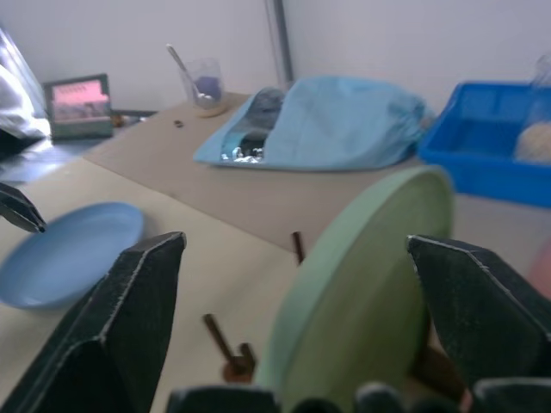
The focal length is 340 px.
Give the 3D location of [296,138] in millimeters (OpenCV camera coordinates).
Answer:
(40, -105, 529)

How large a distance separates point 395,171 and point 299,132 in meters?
0.16

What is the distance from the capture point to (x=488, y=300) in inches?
2.68

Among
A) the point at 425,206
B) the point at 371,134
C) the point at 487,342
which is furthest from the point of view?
the point at 371,134

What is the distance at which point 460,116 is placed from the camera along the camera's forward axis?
0.53 metres

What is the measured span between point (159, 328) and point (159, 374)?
10 millimetres

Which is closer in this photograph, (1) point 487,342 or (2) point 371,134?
(1) point 487,342

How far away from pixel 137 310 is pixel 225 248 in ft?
1.18

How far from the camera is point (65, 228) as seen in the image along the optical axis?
1.675ft

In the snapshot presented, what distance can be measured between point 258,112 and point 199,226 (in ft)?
0.88

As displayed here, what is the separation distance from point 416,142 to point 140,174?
47.2cm

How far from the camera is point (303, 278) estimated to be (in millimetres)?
112

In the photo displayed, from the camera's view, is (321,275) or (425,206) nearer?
(321,275)

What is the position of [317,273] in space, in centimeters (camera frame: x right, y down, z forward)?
(1.5, 2.2, 11.1)

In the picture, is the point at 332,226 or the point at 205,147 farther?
the point at 205,147

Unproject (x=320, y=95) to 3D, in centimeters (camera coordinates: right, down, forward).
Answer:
(8.6, -19.1, 58.9)

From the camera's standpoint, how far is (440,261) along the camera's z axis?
8.5 centimetres

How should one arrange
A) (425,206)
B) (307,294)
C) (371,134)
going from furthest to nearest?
(371,134), (425,206), (307,294)

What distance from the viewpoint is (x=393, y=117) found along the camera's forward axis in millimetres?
465

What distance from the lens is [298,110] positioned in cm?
57.1

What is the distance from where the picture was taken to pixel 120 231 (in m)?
0.49

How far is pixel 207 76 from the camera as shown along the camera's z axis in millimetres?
760

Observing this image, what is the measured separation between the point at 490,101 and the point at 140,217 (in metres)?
0.55
